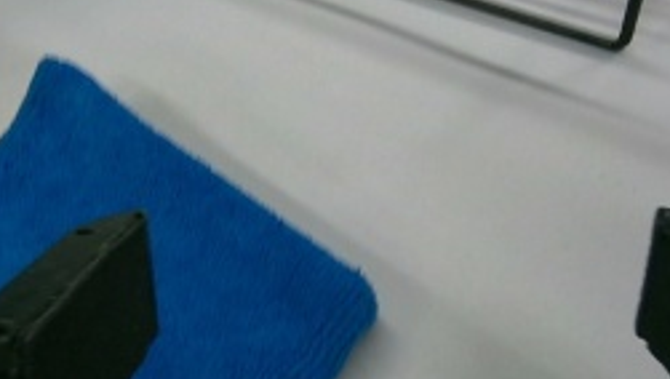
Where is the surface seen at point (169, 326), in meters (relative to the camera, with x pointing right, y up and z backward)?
(-0.046, -0.039, -0.163)

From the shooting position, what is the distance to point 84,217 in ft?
0.638

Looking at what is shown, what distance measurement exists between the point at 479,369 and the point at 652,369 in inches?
1.57

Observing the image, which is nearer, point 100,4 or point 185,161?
point 185,161

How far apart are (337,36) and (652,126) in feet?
0.393

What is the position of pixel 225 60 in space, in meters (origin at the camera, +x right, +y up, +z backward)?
(-0.045, 0.053, -0.239)

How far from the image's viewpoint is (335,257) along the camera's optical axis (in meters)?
0.160

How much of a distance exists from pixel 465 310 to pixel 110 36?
0.675 ft

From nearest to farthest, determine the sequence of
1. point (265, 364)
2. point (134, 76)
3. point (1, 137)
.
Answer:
1. point (265, 364)
2. point (1, 137)
3. point (134, 76)

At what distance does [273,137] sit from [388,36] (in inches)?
2.48

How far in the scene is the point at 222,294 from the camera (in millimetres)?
165

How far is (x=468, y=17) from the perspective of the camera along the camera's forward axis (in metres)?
0.224

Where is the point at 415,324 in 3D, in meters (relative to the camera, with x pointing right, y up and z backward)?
(0.021, -0.036, -0.153)

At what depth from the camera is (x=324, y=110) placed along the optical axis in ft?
0.686

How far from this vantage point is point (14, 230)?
198 millimetres

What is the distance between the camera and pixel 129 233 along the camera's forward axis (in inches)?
3.42

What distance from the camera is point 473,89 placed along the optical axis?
0.200 m

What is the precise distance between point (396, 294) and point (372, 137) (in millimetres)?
60

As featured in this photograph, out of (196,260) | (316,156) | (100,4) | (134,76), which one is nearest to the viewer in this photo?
(196,260)

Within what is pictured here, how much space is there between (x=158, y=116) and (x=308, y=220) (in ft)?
0.274

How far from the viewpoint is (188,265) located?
0.572ft

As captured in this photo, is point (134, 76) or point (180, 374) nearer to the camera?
point (180, 374)

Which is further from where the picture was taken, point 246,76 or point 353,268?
point 246,76
